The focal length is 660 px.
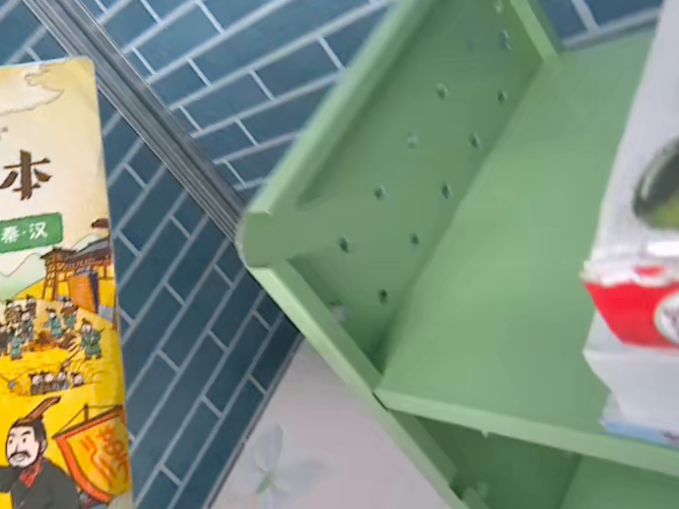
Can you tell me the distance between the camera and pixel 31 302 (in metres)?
0.21

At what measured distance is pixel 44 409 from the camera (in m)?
0.20

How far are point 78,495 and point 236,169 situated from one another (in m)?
0.62

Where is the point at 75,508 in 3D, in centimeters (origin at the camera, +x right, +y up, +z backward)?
(-7.9, -7.3, -19.1)

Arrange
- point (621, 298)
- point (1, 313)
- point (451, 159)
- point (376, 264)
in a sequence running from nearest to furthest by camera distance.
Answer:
point (621, 298)
point (1, 313)
point (376, 264)
point (451, 159)

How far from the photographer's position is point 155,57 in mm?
701

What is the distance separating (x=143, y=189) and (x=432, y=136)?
0.51 m

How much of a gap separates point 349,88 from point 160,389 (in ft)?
1.81

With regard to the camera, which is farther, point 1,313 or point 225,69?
point 225,69

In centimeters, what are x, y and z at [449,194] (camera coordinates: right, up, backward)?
(4.5, 2.6, -33.2)

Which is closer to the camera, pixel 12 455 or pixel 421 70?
pixel 12 455

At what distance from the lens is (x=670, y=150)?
0.640 ft

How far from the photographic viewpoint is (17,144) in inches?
8.99

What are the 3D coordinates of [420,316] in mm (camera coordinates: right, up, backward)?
(30, -24, -302)

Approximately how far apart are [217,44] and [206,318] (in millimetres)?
311

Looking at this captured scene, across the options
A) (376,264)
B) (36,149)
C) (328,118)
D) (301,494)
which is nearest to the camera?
(36,149)

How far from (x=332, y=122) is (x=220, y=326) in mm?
577

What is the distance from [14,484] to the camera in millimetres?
188

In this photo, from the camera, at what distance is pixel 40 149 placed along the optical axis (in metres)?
0.23

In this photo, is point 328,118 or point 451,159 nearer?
point 328,118

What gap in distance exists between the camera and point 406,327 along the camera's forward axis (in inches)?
11.93

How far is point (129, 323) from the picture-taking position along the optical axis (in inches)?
28.59

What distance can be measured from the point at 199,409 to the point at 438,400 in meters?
0.56
